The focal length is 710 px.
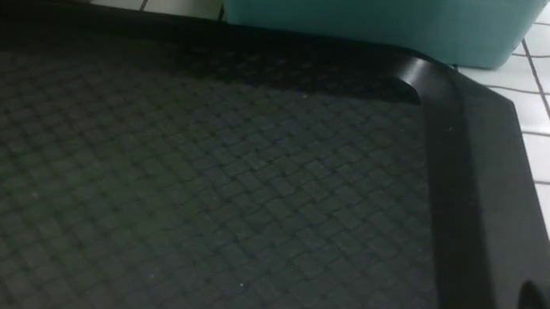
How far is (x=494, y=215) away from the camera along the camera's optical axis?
11.56 inches

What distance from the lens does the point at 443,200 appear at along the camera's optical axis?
0.324 m

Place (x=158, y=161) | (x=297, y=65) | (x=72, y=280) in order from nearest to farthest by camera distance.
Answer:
(x=72, y=280), (x=158, y=161), (x=297, y=65)

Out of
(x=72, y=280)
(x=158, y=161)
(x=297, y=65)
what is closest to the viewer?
(x=72, y=280)

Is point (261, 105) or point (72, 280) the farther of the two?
point (261, 105)

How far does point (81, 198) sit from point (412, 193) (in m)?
0.147

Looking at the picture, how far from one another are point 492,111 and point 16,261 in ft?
0.748

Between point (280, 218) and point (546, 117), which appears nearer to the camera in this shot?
point (280, 218)

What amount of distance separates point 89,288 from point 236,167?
0.090m

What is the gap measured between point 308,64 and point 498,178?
139 mm

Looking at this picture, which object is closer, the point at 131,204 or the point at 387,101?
the point at 131,204

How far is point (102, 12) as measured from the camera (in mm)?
415

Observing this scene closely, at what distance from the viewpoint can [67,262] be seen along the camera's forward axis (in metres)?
0.285

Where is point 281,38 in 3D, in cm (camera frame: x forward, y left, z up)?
(40.9, -0.4, 6.7)

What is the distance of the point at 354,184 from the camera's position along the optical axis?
330mm

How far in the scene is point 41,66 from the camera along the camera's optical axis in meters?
0.388

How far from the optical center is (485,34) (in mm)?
399

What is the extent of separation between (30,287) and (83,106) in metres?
0.114

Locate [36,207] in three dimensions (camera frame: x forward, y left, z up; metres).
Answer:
(0.307, 0.099, -0.022)

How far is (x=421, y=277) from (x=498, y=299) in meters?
0.037

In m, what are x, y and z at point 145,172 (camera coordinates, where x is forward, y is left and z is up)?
(0.329, 0.058, -0.008)

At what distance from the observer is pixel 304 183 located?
0.329 meters

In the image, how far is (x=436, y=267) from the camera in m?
0.293
